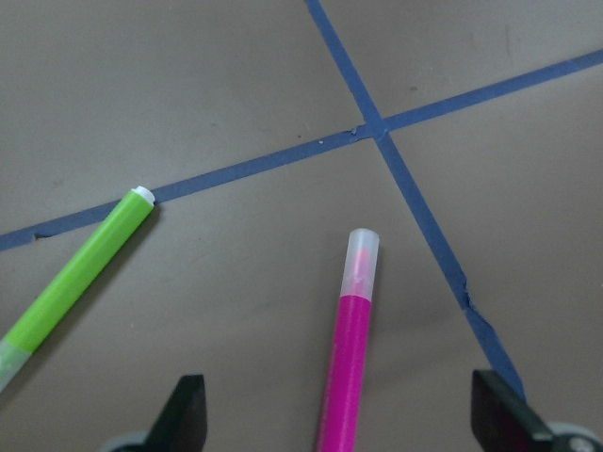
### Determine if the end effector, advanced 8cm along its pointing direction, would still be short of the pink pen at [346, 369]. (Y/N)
N.

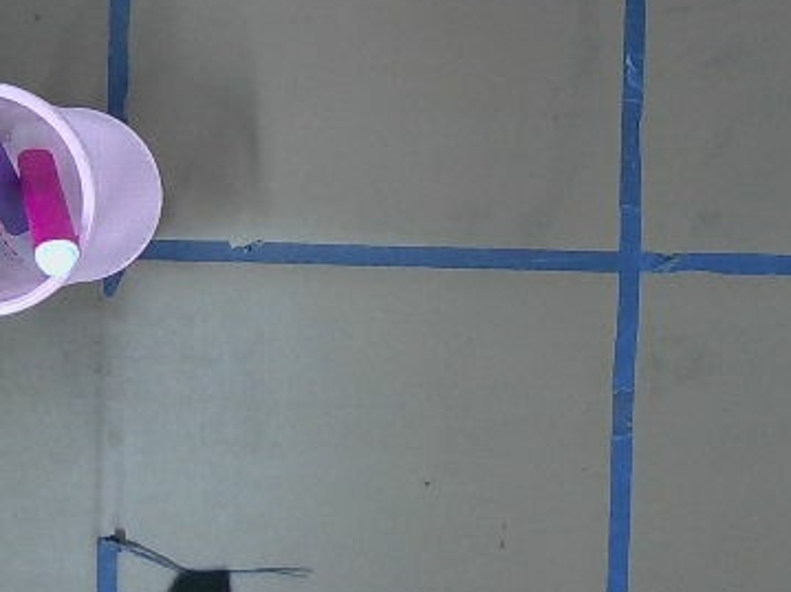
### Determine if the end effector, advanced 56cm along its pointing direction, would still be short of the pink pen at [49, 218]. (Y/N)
N.

